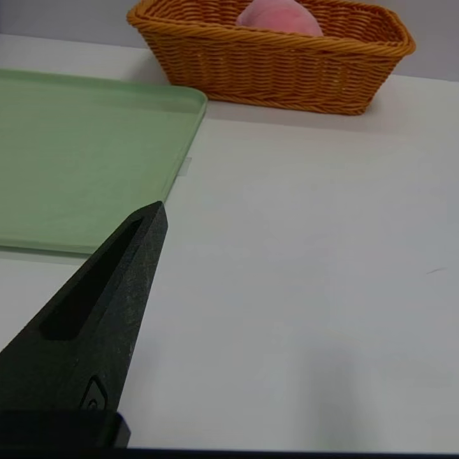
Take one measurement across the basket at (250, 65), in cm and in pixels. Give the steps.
Actual size ≈ 25.1 cm
Edges: (156, 57), (402, 57)
Size in the image = 402 − 156 = 246 px
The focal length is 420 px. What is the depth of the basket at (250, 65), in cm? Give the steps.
Depth = focal length × actual size / size in the image = 420 × 25.1 / 246 = 42.9 cm
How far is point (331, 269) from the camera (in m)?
0.275
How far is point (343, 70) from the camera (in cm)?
41.7
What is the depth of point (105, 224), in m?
0.287
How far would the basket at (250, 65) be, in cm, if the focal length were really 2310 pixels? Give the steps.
Depth = focal length × actual size / size in the image = 2310 × 25.1 / 246 = 235.7 cm
